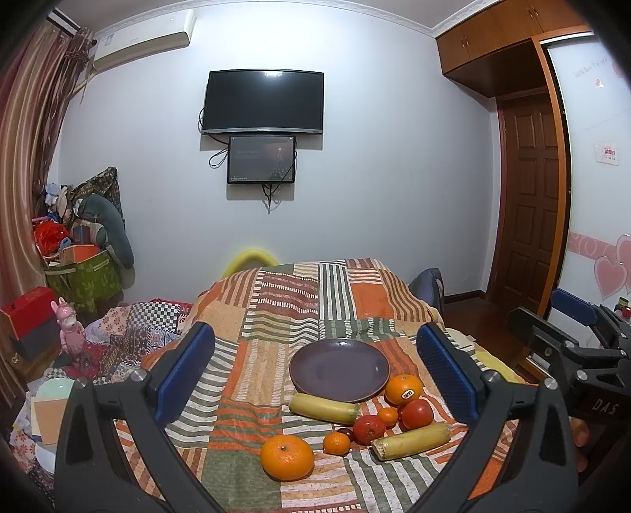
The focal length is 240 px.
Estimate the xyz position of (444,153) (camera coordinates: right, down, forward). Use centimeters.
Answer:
(100.4, -79.6, 159.4)

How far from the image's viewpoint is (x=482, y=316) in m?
1.724

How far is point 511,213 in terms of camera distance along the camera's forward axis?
63.79 inches

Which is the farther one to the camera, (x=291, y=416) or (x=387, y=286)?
(x=387, y=286)

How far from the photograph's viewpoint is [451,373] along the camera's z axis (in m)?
0.078

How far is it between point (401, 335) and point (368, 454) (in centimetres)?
35.0

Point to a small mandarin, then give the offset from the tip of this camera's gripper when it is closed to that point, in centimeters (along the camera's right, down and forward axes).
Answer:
(336, 443), offset (2.6, 20.9, 11.3)

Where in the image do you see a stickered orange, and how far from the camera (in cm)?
(403, 390), 32.3 cm

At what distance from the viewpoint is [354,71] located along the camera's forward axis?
1.307 metres

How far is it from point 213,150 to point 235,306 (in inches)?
42.93

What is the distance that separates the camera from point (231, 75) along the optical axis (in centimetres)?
110.7

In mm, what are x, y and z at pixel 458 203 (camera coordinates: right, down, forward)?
(1175, -421, 1729)

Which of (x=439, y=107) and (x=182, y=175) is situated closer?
(x=182, y=175)

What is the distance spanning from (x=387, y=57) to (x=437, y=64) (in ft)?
1.680

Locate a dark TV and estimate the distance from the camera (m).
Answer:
(263, 102), 1.201 m

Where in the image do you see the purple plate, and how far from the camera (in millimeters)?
(339,369), 445 millimeters

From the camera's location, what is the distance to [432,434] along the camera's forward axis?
0.754 ft

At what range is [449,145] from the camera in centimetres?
158.7

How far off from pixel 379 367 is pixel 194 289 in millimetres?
1378

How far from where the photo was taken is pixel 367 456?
23.8 cm

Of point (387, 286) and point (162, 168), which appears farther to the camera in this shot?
point (162, 168)
